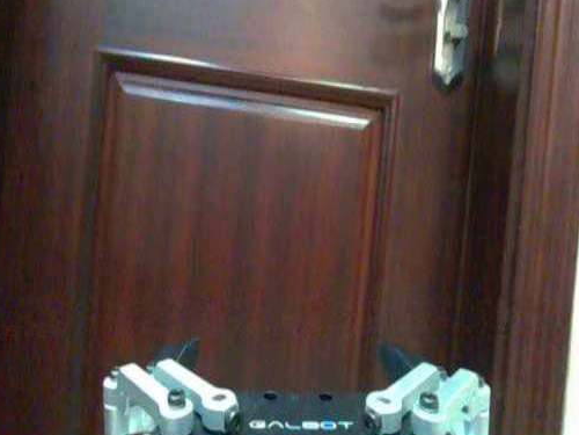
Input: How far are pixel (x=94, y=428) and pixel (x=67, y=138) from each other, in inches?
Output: 12.3 inches
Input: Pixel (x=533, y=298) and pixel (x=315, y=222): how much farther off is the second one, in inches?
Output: 3.9 inches
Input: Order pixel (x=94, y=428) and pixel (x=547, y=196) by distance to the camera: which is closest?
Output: pixel (x=547, y=196)
